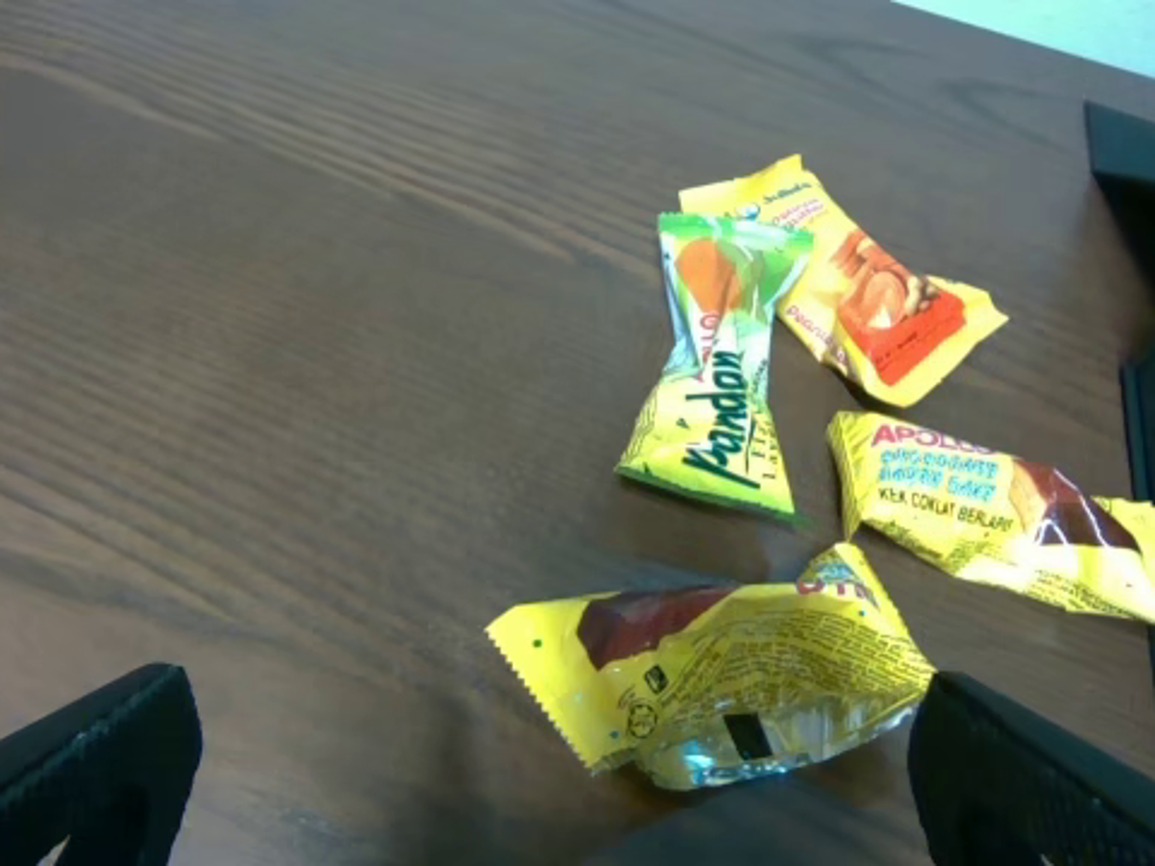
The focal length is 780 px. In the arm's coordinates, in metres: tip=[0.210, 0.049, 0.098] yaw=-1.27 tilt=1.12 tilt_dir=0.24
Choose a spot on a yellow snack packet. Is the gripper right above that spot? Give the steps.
Yellow snack packet: pixel (718, 684)
Going straight down, the gripper lands at: (479, 864)
Error right in the image ≈ 0.051 m
Error up in the image ≈ 0.033 m
Image right, in the arm's axes = (cos(yaw), sin(yaw)) = (cos(-1.27), sin(-1.27)) = (0.296, -0.955)
Image up, in the arm's axes = (-sin(yaw), cos(yaw)) = (0.955, 0.296)
Move = error right · image right + error up · image up = 0.051 · (0.296, -0.955) + 0.033 · (0.955, 0.296) = (0.047, -0.039) m
New position = tip + move = (0.210, 0.049) + (0.047, -0.039) = (0.257, 0.010) m
Length of the move = √(0.047² + (-0.039)²) = 0.061 m
Lined up (within 0.02 m)? 0.061 ≥ 0.02, so no
